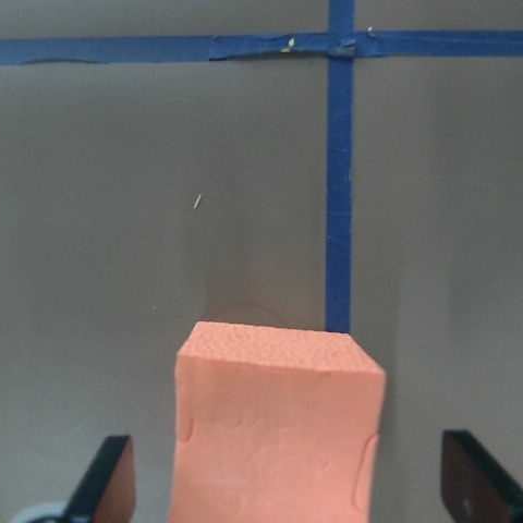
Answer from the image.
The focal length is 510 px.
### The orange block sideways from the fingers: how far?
About 0.1 in to the left.

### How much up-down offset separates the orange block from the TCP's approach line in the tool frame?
0.8 in up.

